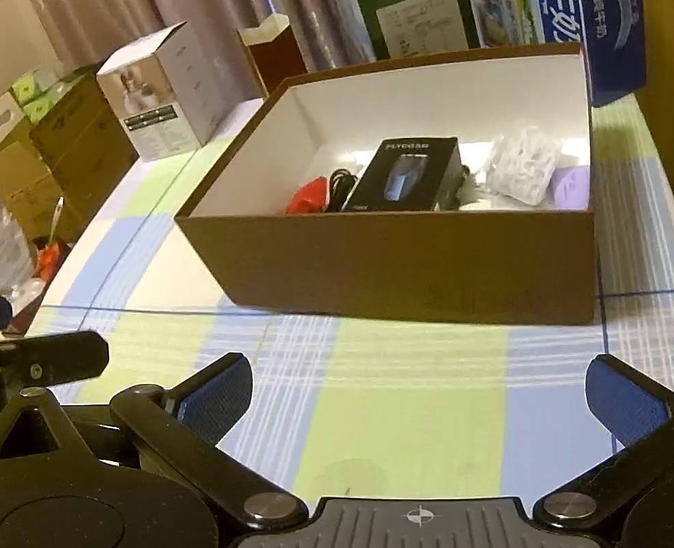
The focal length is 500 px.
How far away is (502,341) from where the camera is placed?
37.7 cm

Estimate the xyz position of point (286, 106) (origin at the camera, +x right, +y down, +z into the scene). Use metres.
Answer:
(-0.063, -0.193, 0.574)

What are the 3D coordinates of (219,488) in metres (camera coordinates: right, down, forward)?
(-0.017, 0.030, 0.066)

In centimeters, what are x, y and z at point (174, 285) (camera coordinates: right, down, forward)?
(-19.1, 1.6, 57.9)

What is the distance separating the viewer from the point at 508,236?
31.0 centimetres

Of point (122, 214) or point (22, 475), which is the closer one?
point (22, 475)

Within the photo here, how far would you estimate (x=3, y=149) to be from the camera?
1.18m

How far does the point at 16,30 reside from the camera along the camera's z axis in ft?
5.54

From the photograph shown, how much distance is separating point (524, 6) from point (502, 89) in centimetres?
17.2

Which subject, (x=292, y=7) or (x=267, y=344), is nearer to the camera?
(x=267, y=344)

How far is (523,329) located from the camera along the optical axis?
37.7 centimetres

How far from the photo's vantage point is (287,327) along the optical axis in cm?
47.2

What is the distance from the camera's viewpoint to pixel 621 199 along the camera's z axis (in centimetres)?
41.9

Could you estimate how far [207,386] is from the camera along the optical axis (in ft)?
0.36

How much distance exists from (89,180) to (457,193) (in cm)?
126.1

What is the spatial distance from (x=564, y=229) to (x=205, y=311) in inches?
14.71

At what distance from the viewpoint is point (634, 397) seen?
0.10 m

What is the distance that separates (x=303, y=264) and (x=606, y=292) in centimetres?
24.3

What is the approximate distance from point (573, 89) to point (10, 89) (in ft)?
5.69

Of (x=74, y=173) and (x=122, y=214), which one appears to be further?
(x=74, y=173)

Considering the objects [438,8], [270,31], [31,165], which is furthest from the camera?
[31,165]

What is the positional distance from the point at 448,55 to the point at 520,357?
1.014 feet

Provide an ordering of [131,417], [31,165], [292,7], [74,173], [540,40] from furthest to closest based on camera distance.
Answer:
[292,7]
[74,173]
[31,165]
[540,40]
[131,417]
